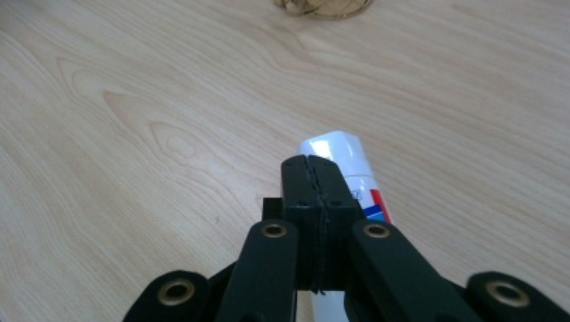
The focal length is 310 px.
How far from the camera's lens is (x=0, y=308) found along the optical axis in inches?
6.36

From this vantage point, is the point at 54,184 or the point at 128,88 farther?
the point at 128,88

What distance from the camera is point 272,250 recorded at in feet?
0.209

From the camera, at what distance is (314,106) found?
211mm

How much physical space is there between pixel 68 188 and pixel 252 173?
12.1 centimetres

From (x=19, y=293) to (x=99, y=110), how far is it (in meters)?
0.127

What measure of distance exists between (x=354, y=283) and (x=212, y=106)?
17.6 centimetres

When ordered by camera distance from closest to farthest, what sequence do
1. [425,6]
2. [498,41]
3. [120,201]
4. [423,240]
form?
1. [423,240]
2. [120,201]
3. [498,41]
4. [425,6]

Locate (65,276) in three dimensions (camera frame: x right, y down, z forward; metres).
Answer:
(-0.122, 0.064, 0.168)

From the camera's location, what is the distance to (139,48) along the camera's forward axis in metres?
0.258

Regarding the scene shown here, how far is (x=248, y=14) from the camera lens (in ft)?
0.877

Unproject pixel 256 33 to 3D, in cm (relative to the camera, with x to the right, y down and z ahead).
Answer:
(-2.4, -10.6, 25.4)

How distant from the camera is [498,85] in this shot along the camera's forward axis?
20.6 centimetres

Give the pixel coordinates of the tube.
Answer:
[337, 148]

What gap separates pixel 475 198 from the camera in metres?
0.169

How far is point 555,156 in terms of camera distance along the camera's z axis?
177 millimetres

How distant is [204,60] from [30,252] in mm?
173

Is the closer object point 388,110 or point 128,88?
point 388,110
